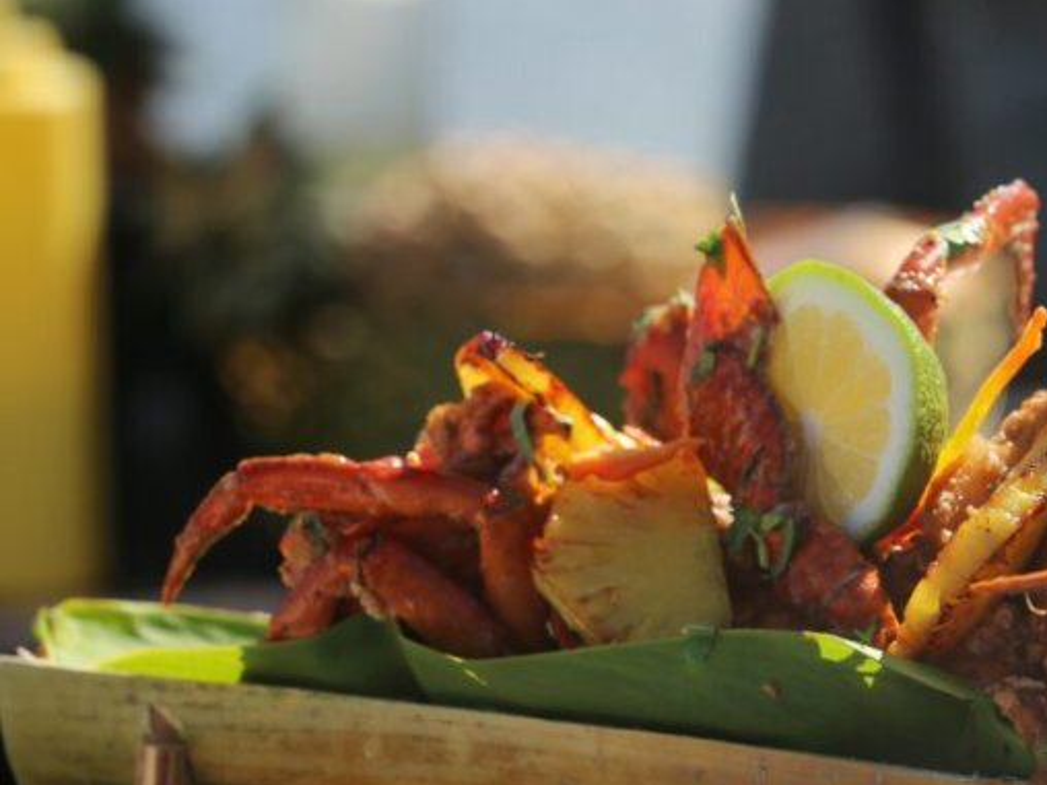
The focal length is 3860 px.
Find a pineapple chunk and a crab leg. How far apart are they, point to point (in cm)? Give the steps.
Pineapple chunk: pixel (633, 547), depth ≈ 81.1 cm
Crab leg: pixel (765, 450), depth ≈ 82.2 cm
Difference in the image plane ≈ 3.4 cm
Depth difference = 82.2 − 81.1 = 1.1 cm
Straight-line distance = √(difference in the image plane² + depth difference²) = √(3.4² + 1.1²) = 3.6 cm
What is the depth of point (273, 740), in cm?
84.5
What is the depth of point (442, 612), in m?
0.837
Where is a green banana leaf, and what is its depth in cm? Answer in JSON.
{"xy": [644, 693], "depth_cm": 80.2}
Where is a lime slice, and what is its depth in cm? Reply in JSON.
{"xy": [856, 396], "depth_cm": 81.2}
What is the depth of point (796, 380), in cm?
82.5
